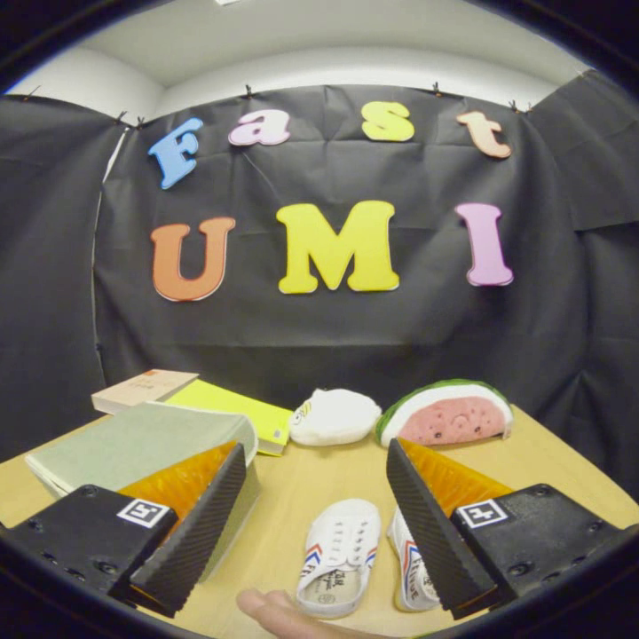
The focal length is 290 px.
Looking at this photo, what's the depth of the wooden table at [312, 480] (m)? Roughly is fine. 0.42 m, roughly.
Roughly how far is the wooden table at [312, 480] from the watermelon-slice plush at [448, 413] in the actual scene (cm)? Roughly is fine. Just about 29 cm.
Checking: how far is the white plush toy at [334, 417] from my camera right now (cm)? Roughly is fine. The depth is 53 cm.
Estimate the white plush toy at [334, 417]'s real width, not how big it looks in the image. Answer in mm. roughly 180 mm
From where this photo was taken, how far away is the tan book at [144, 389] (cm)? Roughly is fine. The camera is 53 cm from the tan book at [144, 389].
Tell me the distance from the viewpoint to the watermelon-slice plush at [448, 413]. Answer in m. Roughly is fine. Estimated at 0.49 m.
